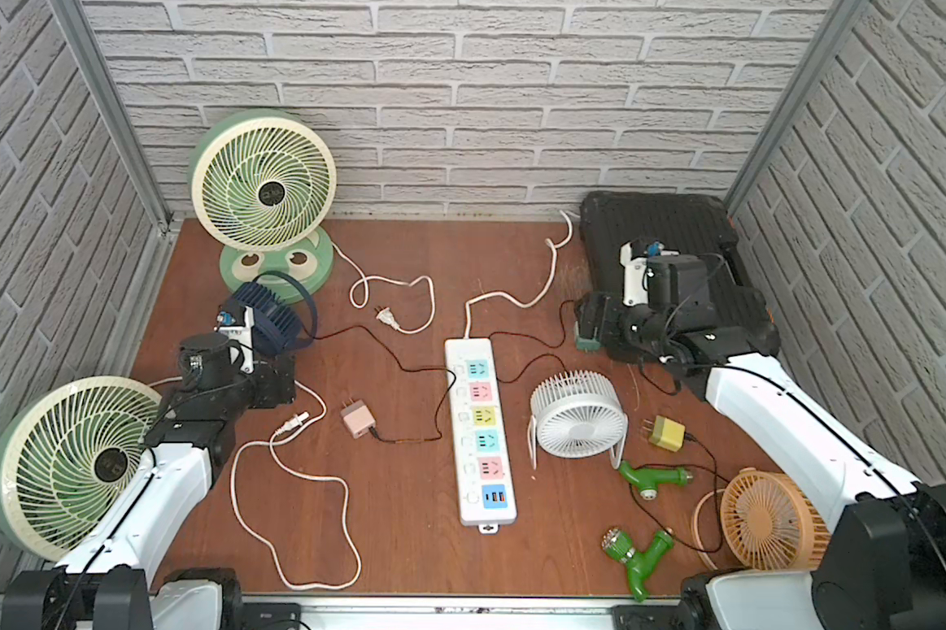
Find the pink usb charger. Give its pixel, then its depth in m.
(357, 415), 0.927 m
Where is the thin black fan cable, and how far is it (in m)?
(341, 332), 1.020 m
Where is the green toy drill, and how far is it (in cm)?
(612, 546), 80.1 cm
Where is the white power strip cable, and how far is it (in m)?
(560, 245), 1.182 m
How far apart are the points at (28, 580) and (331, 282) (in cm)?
73.5
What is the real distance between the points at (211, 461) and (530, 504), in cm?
47.5
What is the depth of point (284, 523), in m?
0.85
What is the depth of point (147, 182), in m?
1.16
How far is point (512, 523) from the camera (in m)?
0.84
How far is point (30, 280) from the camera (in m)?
0.85
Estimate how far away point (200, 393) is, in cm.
66.5
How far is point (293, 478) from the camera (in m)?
0.88
